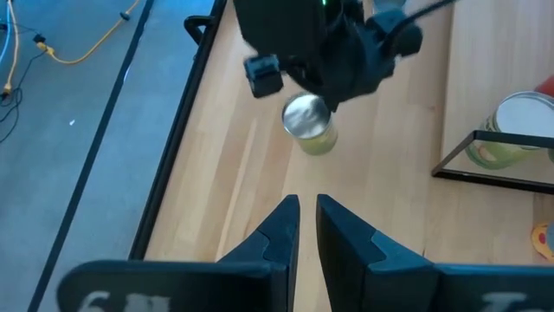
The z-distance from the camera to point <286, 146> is 0.527 meters.
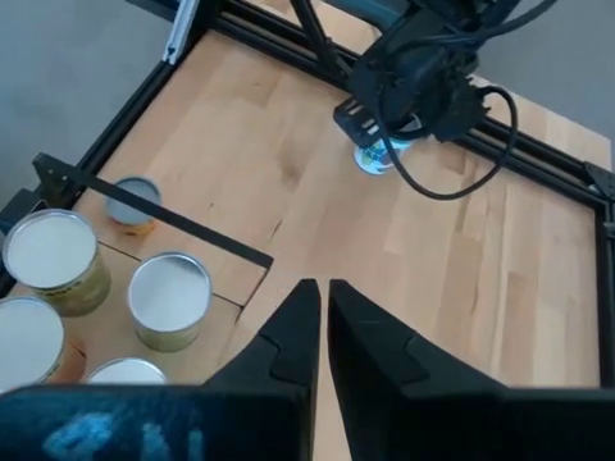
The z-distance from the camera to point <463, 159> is 0.695 meters.
